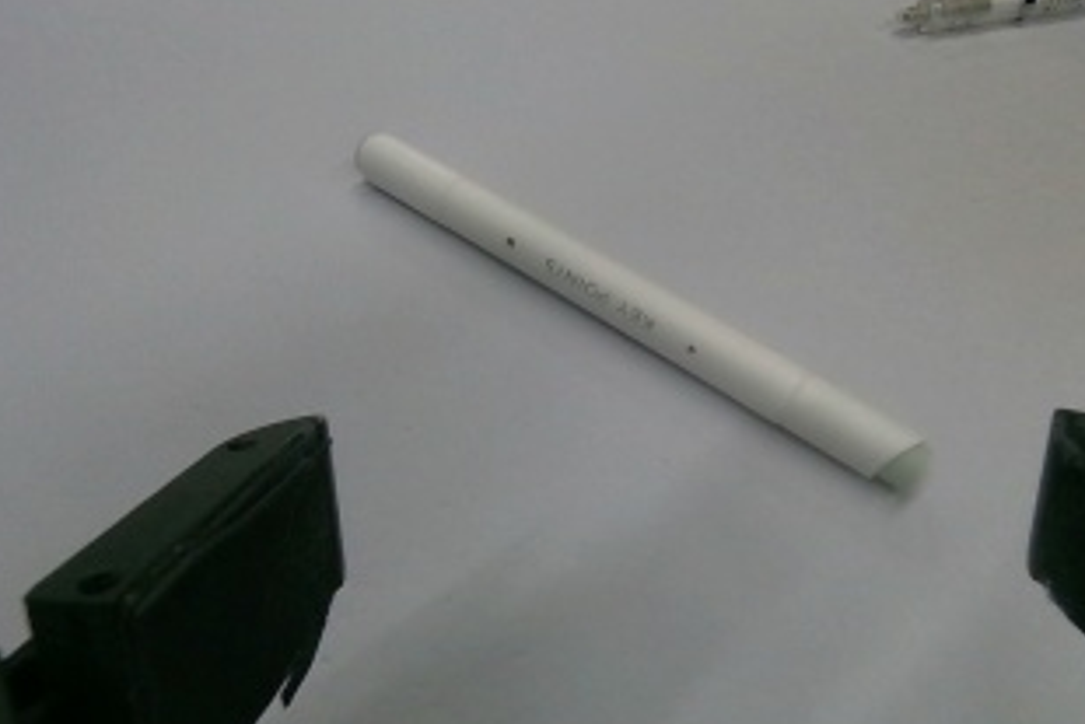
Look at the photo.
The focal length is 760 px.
**Question:** Tell me the distance from the camera to the white pen. No need to be exact. Don't use digits.
**Answer:** Sixteen centimetres

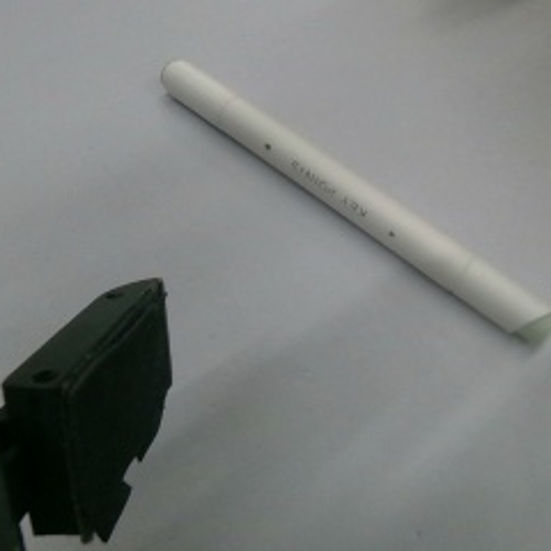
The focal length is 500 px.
**Question:** Tell me the distance from the camera to the pen. No need to be exact. Don't use digits.
**Answer:** Fifteen centimetres

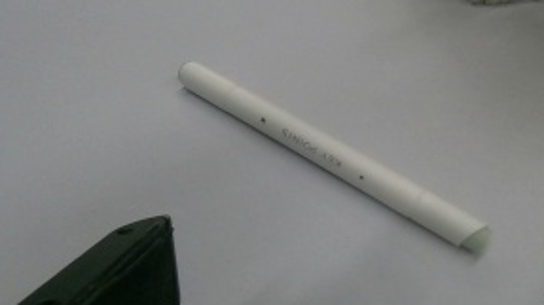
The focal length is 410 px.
**Question:** Tell me the distance from the camera to the pen. No need to be exact. Don't use digits.
**Answer:** Sixteen centimetres

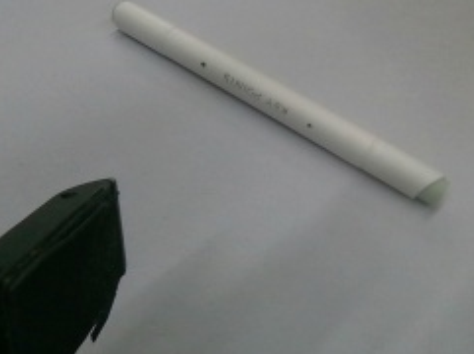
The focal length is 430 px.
**Question:** Tell me the distance from the camera to the white pen. No need to be exact. Don't use digits.
**Answer:** Fifteen centimetres

